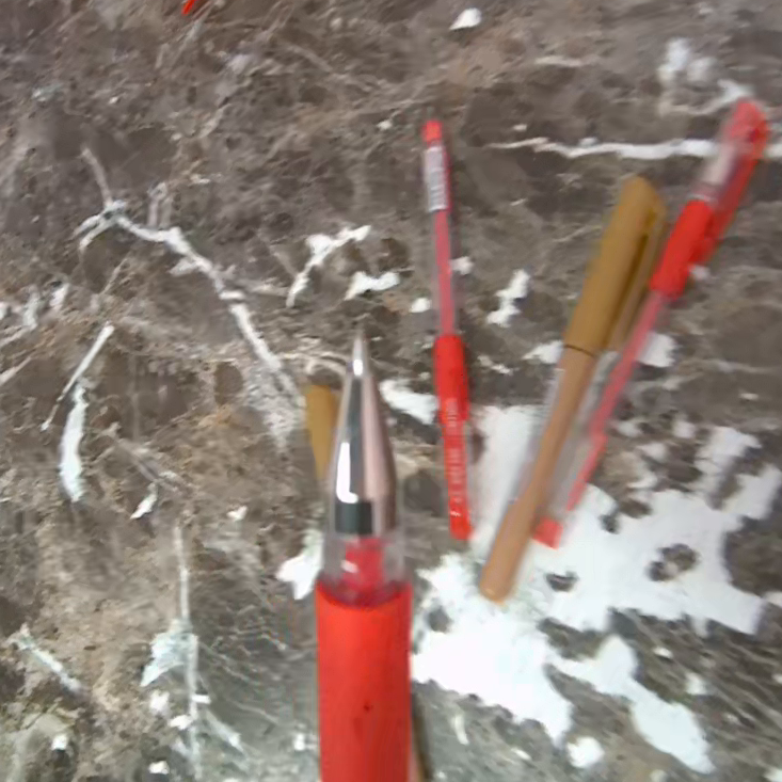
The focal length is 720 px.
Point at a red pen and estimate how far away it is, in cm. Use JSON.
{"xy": [451, 374], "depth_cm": 24.9}
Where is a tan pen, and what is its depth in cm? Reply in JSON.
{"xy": [629, 232], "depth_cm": 23.5}
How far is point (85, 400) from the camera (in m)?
0.33
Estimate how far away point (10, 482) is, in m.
0.34
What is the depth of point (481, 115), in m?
0.28
